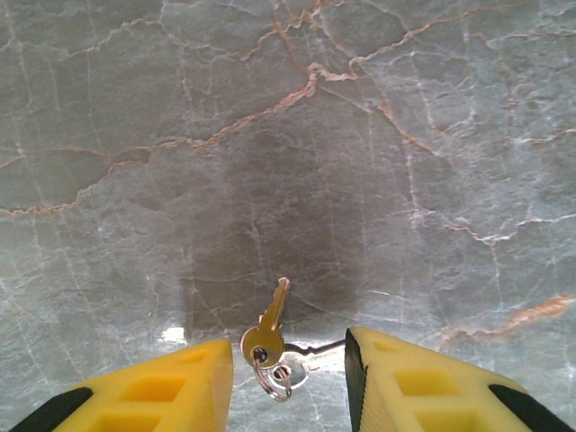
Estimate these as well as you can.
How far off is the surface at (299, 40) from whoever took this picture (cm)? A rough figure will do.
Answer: Roughly 10 centimeters.
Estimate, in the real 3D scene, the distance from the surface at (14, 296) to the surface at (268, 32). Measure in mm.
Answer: Roughly 111 millimeters.
